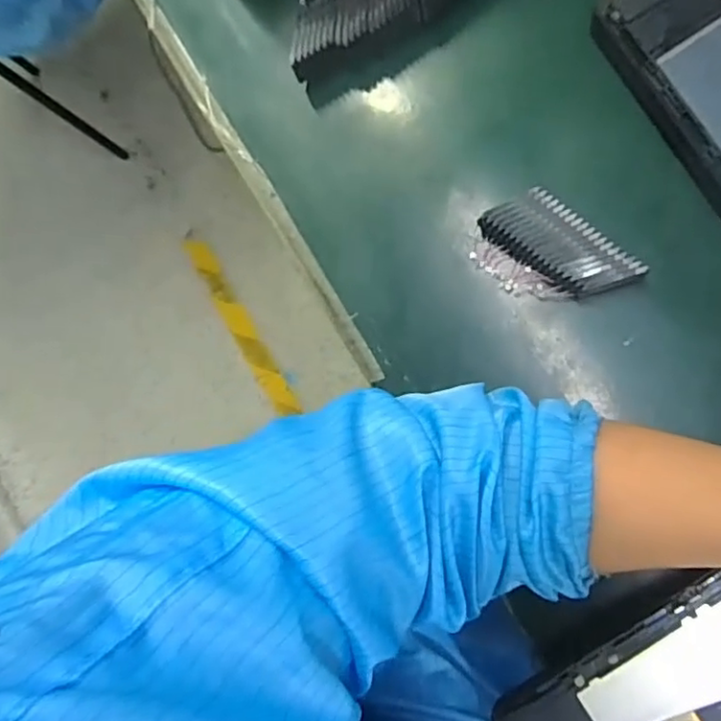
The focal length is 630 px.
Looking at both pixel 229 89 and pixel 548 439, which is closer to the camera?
pixel 548 439

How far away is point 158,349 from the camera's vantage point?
132.4cm

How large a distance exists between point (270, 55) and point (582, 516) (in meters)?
0.344

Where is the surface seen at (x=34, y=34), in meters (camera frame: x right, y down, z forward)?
(-0.450, -0.466, 1.040)

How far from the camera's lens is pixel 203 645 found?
20.3cm

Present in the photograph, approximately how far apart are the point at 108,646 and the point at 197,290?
1163 millimetres

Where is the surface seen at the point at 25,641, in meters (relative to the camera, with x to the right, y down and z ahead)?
(-0.083, 0.073, 0.177)

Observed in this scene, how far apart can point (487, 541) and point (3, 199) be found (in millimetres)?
1452

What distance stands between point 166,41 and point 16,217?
1133 mm

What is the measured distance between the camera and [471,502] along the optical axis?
0.263 m

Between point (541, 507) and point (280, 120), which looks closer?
point (541, 507)

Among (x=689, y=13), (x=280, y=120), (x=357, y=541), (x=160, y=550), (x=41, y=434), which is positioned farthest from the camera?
(x=41, y=434)

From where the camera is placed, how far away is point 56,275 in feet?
4.627

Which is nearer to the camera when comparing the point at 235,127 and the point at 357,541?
the point at 357,541

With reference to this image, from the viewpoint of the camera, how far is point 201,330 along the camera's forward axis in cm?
128.8

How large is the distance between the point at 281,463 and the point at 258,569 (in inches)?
1.69

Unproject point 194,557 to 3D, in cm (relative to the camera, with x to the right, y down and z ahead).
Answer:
(-5.2, 6.6, 21.9)

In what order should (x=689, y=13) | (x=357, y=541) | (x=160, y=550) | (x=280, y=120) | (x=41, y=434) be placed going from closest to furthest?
(x=160, y=550)
(x=357, y=541)
(x=689, y=13)
(x=280, y=120)
(x=41, y=434)

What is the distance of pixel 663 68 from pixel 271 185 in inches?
9.46

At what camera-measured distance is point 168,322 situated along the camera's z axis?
52.29 inches

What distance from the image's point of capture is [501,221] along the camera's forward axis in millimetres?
348

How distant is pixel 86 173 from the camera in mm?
1399

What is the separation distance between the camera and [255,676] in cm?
20.4
